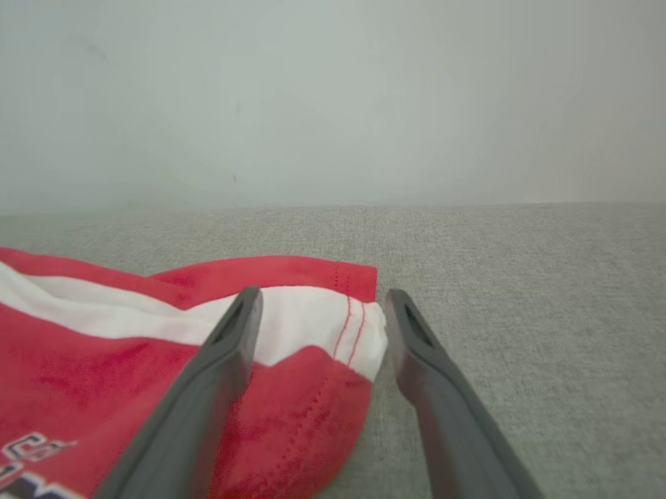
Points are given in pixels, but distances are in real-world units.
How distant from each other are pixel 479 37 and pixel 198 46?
0.984 ft

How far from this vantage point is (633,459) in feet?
0.26

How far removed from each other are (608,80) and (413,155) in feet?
0.72

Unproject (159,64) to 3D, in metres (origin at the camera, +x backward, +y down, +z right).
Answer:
(-0.397, -0.213, -0.200)

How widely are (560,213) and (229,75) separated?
0.37m

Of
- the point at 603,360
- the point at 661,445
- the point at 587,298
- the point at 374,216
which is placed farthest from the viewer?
the point at 374,216

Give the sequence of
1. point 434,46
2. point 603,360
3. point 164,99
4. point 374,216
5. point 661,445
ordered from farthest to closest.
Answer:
1. point 164,99
2. point 434,46
3. point 374,216
4. point 603,360
5. point 661,445

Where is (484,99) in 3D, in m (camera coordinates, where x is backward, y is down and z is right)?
(-0.397, -0.170, 0.171)

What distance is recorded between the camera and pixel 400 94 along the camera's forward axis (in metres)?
0.40

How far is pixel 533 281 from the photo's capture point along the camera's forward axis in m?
0.14

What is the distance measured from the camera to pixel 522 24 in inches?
13.82

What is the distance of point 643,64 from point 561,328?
0.41 metres

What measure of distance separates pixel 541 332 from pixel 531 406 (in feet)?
0.10

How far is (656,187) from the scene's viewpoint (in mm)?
440

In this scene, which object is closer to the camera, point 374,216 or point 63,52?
point 374,216

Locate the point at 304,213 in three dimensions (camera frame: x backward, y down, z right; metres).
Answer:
(-0.211, -0.022, -0.018)

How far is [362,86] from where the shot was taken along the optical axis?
398 mm

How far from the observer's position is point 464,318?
0.407 feet

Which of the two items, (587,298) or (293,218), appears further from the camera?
(293,218)

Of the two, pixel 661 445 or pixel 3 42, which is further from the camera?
pixel 3 42

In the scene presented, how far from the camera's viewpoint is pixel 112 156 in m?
0.47

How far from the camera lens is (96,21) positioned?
1.225ft

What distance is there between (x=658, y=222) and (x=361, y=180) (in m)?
0.33
